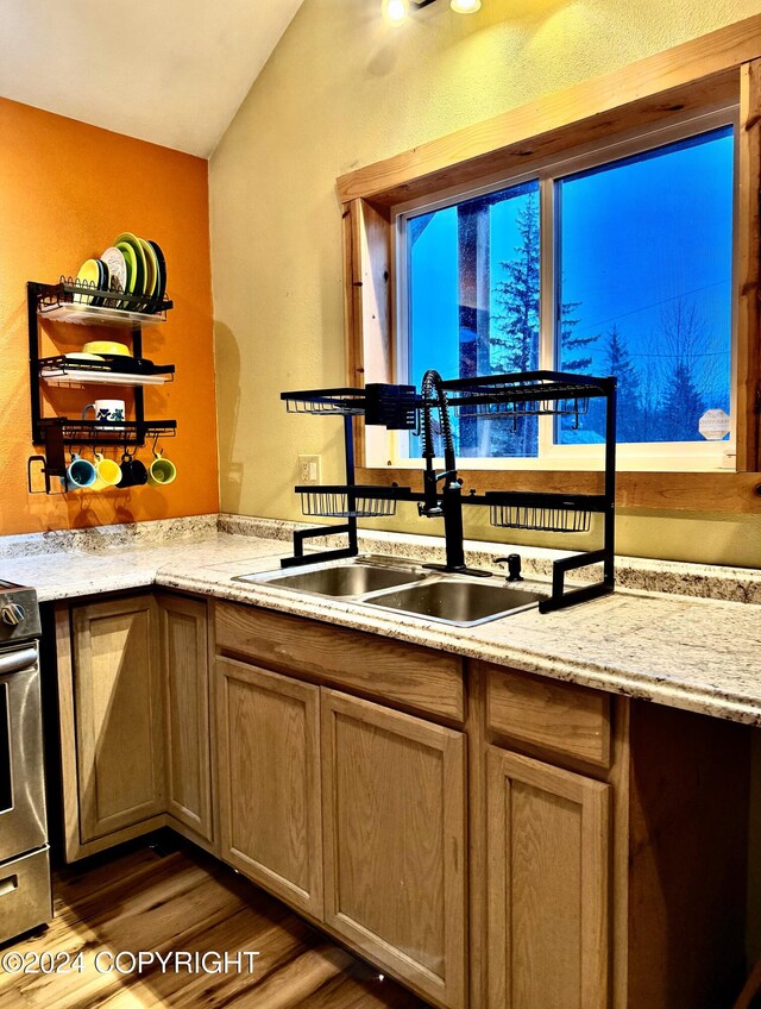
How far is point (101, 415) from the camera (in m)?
2.438
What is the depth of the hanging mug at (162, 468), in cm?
261.7
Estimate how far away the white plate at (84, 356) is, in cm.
233.0
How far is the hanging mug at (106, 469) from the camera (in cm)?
244.1
